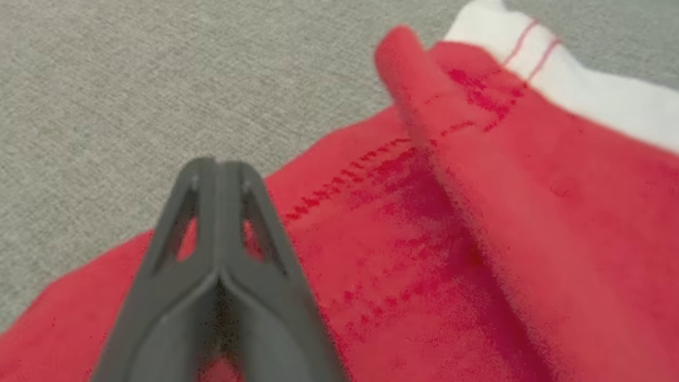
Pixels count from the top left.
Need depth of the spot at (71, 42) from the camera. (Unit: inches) 8.6 inches
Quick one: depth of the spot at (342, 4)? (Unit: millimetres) 240 millimetres
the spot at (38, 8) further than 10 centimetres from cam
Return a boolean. True
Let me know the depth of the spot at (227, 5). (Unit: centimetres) 23.7 centimetres
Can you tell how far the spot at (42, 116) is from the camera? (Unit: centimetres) 18.6 centimetres
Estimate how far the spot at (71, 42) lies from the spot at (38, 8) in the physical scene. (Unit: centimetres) 3.8 centimetres
